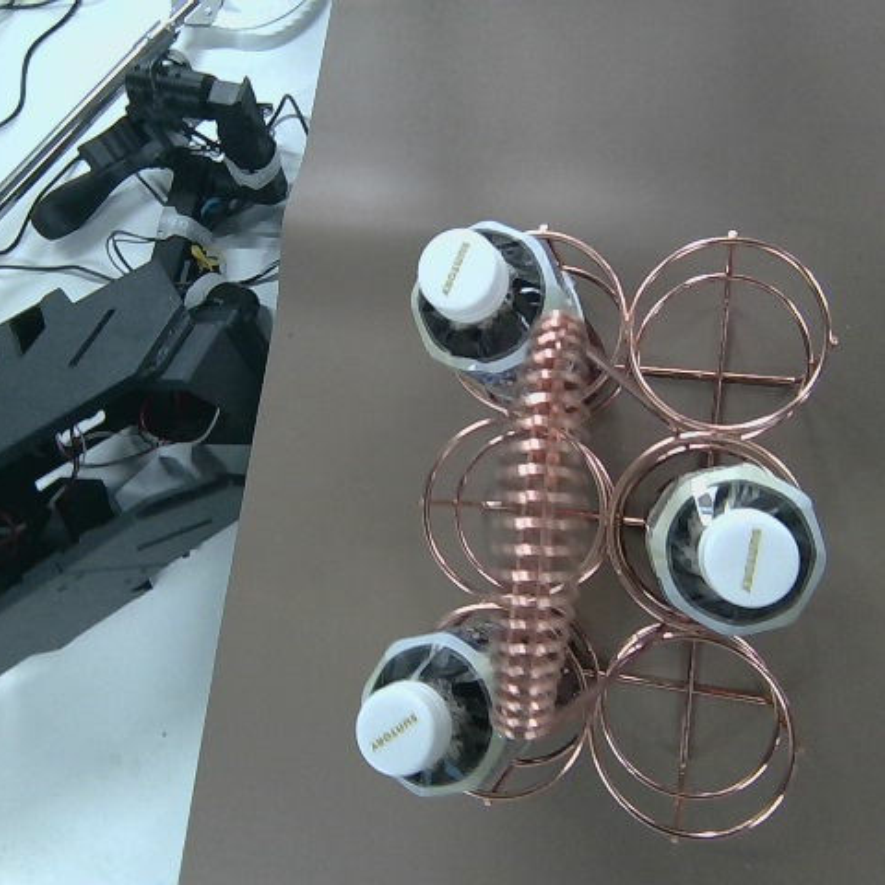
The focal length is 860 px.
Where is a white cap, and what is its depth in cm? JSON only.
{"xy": [465, 275], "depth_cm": 30.2}
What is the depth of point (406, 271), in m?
0.539
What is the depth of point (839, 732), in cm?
45.6
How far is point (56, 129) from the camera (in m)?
0.702
